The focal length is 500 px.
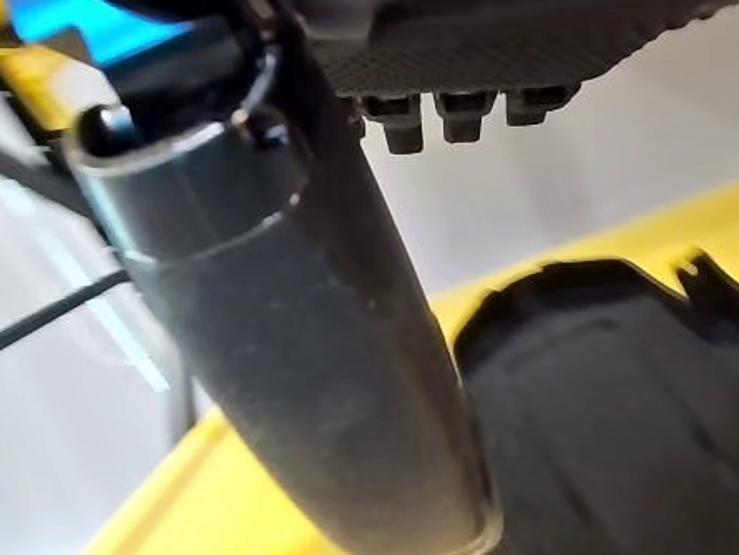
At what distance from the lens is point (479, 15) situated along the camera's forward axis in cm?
6.0

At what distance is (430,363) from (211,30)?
2.03 inches

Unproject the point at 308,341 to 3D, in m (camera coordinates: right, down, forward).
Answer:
(-0.008, 0.008, 0.066)

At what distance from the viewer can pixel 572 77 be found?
0.239 feet

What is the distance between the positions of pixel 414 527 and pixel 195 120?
70 mm

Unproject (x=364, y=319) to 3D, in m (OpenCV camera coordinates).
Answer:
(-0.001, 0.005, 0.066)

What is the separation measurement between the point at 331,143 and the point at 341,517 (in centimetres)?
5.8

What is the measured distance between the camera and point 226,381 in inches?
2.68

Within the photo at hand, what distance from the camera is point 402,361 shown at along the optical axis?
7.1cm

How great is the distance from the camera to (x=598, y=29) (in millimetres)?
62

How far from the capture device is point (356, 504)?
0.261 ft

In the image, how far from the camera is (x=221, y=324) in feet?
0.209

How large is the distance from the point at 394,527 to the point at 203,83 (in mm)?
71

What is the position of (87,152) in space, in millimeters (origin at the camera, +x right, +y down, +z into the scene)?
(-31, -14, 59)

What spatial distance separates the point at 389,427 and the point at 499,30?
0.186ft

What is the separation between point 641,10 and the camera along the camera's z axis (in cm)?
5.8

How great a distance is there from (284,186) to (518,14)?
0.036 meters

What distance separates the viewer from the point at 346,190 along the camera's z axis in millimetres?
63
